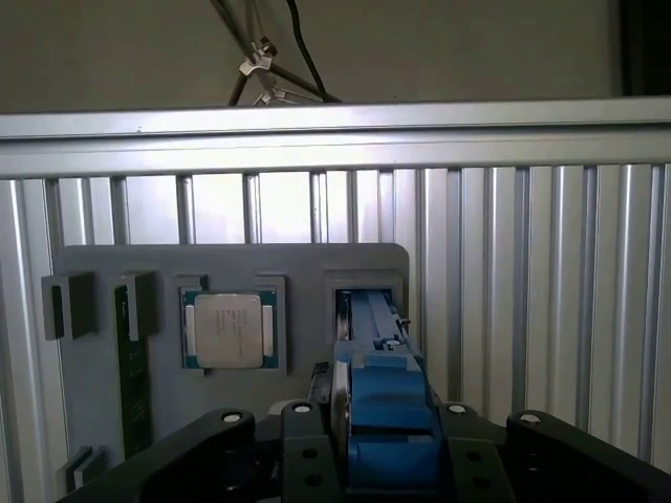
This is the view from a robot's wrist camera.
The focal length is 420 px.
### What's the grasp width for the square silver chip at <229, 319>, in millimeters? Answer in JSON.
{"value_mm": 37}

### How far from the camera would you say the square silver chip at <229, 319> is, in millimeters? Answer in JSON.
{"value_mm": 226}

